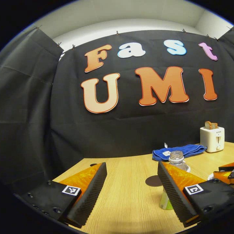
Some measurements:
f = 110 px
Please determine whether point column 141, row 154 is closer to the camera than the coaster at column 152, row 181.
no

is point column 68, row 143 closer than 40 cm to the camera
no

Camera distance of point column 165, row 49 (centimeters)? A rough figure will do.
Its depth is about 64 cm.

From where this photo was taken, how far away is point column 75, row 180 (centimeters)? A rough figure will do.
Roughly 9 cm.

